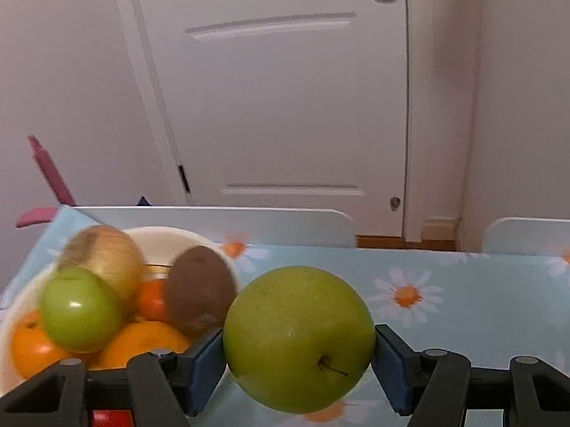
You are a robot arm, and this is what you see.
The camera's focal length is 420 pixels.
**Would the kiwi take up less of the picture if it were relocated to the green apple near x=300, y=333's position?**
No

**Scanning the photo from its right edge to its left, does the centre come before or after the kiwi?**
Before

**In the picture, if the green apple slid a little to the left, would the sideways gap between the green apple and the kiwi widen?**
No

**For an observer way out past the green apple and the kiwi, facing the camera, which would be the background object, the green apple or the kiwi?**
The green apple

